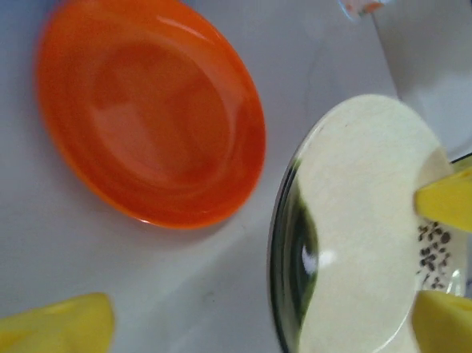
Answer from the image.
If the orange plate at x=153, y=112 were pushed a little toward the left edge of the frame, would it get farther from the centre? yes
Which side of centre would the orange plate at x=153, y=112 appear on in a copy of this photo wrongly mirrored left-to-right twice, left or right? left
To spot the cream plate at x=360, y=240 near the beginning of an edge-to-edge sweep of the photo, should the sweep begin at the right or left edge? right
